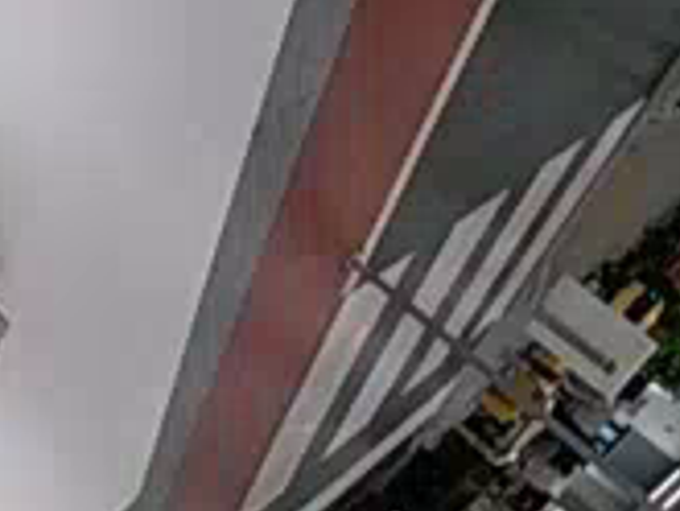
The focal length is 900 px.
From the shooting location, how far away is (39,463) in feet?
2.55

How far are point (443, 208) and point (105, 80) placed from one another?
12.821ft

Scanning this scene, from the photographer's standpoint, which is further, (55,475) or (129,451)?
(129,451)

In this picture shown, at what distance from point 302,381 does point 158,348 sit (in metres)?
3.62

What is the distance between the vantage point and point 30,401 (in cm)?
69.1

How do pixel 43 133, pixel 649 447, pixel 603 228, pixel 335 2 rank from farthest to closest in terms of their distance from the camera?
pixel 649 447
pixel 603 228
pixel 335 2
pixel 43 133

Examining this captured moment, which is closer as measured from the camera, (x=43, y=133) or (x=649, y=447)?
(x=43, y=133)

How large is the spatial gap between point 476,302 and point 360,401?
47.68 inches

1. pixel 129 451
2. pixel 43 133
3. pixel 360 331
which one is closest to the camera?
pixel 43 133

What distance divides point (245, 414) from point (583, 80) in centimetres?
238.1

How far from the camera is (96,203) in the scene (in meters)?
0.58

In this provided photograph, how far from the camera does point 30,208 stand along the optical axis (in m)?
0.53

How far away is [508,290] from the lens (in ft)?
22.60

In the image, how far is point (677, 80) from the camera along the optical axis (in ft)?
21.09

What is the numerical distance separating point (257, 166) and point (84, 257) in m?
2.07

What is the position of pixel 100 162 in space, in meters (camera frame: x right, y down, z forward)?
(-0.153, -0.059, 0.556)

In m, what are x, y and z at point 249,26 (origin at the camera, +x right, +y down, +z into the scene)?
(-0.061, -0.152, 0.589)

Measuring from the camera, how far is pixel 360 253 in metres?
3.84

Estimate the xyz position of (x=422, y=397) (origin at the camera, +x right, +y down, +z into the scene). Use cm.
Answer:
(57.1, 107.4, 712.6)

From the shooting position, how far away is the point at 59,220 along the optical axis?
0.56 meters

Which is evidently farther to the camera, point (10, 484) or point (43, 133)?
point (10, 484)

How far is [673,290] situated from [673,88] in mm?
3938

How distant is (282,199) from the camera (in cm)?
294.2
